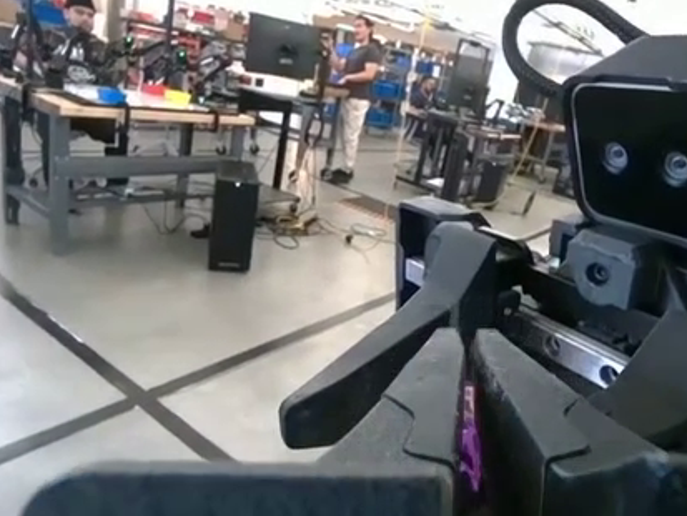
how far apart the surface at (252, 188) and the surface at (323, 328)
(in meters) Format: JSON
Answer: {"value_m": 1.0}
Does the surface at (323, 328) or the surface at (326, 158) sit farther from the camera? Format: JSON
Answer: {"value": "surface at (326, 158)"}
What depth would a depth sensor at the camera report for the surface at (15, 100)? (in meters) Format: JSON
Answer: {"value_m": 3.3}
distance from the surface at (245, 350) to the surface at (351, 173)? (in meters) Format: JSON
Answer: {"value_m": 3.5}
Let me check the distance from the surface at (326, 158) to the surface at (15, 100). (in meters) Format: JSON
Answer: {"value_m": 2.9}
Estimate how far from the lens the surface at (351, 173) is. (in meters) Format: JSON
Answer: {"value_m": 5.8}
